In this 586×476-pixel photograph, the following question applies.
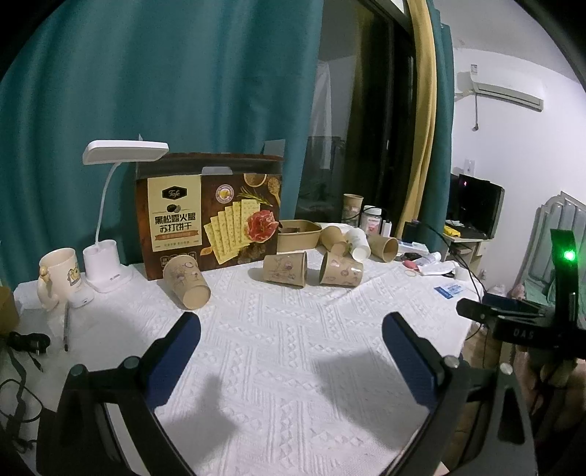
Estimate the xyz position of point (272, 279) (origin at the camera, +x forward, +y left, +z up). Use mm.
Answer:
(462, 37, -63)

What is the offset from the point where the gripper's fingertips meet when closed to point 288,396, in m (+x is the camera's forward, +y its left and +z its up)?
(0.099, 0.002, -0.142)

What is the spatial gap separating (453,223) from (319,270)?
57.17 inches

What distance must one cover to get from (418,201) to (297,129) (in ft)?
2.768

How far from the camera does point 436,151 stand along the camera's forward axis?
94.7 centimetres

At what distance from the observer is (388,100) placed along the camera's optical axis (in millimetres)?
1025

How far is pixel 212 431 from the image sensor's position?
168 millimetres

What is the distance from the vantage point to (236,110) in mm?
514

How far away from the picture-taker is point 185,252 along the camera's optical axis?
44.6 centimetres

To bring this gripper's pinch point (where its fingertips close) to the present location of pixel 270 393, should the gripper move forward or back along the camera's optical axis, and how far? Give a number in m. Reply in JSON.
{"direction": "forward", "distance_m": 0.100}

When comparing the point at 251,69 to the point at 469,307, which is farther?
the point at 251,69

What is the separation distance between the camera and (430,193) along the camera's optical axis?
1.037 meters

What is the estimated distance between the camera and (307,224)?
73.4 cm

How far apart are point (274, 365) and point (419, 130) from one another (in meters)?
1.217

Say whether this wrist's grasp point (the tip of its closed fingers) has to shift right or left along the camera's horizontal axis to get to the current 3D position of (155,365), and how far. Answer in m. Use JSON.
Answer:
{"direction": "left", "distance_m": 0.050}

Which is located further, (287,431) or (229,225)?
(229,225)

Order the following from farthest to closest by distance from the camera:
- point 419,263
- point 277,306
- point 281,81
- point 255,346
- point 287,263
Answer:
1. point 419,263
2. point 281,81
3. point 287,263
4. point 277,306
5. point 255,346

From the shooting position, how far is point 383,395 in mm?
230

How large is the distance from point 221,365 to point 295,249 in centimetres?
42.3

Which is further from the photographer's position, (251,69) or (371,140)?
(371,140)

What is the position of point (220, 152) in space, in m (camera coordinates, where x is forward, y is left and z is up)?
(0.551, 0.191, 0.265)

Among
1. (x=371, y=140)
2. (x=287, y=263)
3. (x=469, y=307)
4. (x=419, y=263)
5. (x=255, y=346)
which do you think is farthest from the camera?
(x=371, y=140)

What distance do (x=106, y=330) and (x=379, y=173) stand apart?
1373 mm

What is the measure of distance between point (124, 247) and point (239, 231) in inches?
12.39

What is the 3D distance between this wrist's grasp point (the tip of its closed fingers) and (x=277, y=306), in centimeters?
28.2

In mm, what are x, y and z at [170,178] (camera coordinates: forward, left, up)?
(373, 232, 137)

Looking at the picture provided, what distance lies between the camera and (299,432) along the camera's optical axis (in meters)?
0.182
